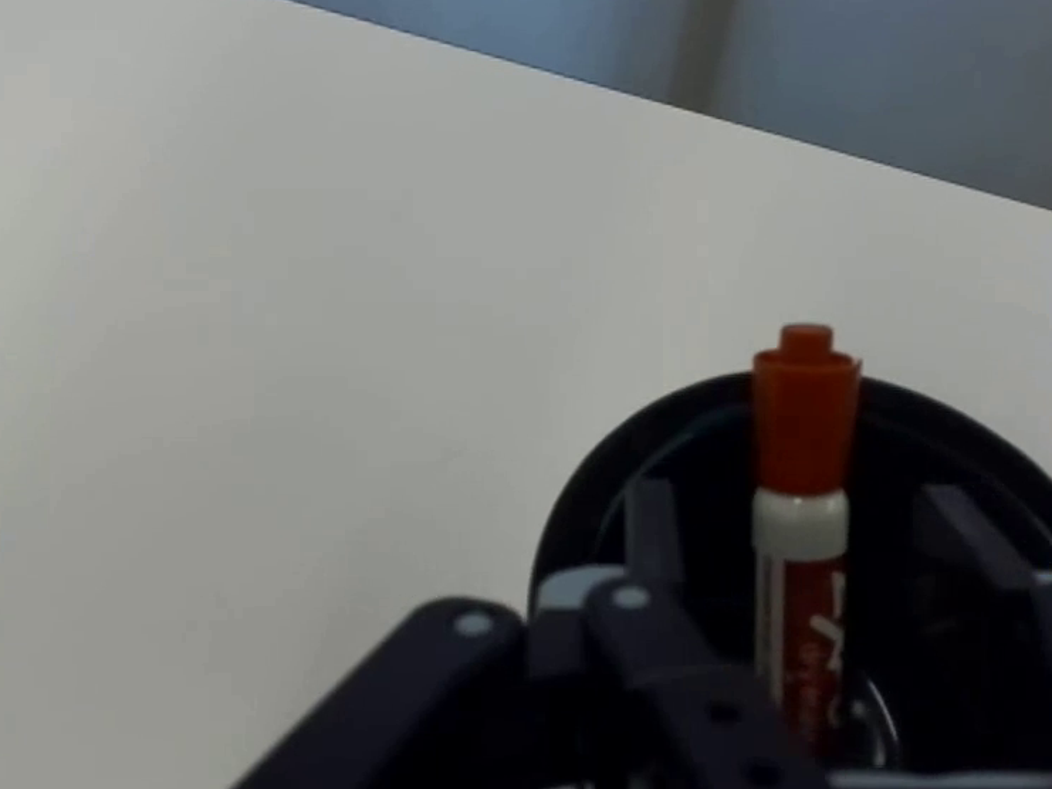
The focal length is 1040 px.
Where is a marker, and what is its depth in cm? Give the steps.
Location: (805, 375)
Endpoints: (753, 539), (846, 539)
Size in pixels = 846 − 753 = 93 px
Actual size ≈ 1.6 cm
Distance = focal length × actual size / size in pixels = 1040 × 1.6 / 93 = 17.9 cm
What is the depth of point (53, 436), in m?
0.268
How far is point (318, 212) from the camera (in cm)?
32.1
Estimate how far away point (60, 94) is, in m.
0.332
